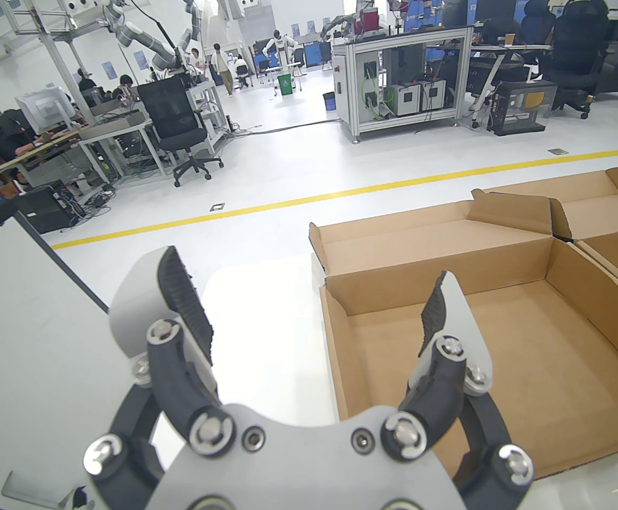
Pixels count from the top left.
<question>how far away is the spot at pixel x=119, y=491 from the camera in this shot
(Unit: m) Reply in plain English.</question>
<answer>The distance from the camera to the spot at pixel x=119, y=491 is 0.053 m.</answer>
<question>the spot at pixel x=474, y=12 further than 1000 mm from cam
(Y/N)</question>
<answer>Y</answer>
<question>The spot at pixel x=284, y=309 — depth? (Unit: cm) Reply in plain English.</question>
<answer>The distance from the camera to the spot at pixel x=284, y=309 is 41.0 cm.</answer>
